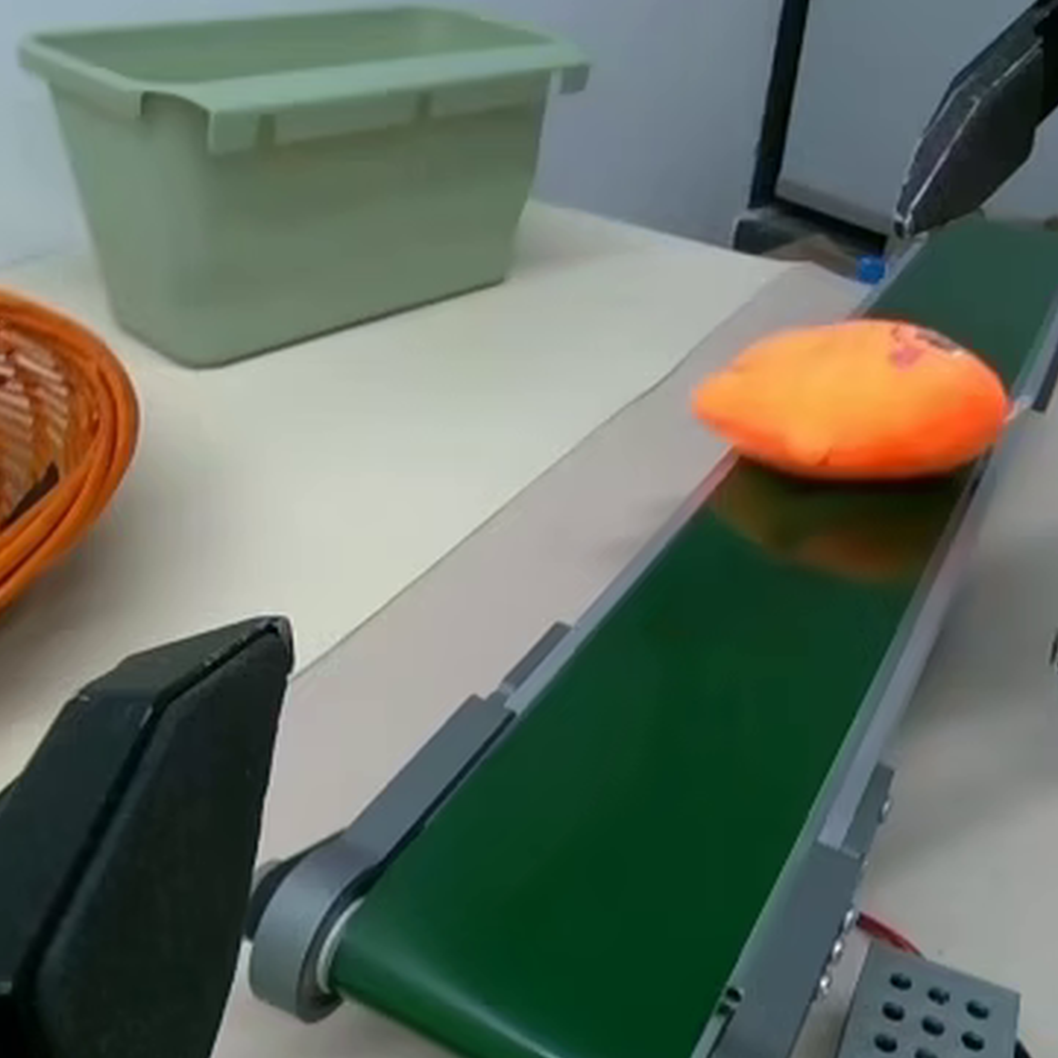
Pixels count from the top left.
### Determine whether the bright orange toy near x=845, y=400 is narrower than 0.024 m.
No

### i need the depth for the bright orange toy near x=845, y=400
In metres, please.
Around 0.379 m

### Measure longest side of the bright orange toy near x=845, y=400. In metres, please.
Around 0.105 m

